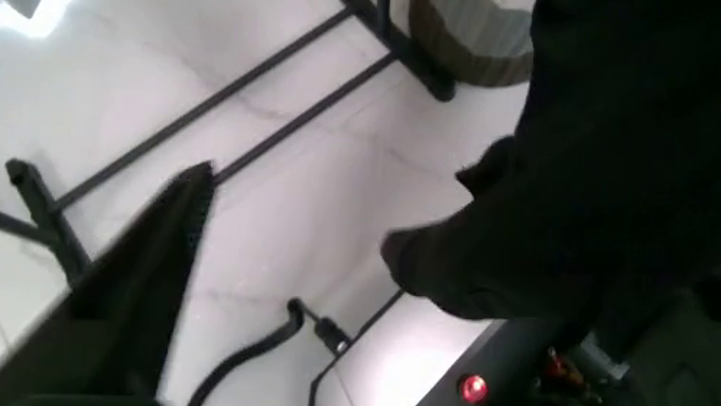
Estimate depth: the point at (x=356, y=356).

The camera is 51.1 cm from the point at (x=356, y=356).

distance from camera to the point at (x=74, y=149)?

It's 84.0 cm away.

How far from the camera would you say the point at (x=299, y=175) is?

Roughly 83.8 cm.

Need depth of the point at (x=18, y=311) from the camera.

Around 74.6 cm.

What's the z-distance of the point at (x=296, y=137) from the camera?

Its depth is about 86.0 cm.

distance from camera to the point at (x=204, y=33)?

I'd estimate 92.2 cm.

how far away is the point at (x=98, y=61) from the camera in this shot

89.2 cm or so.

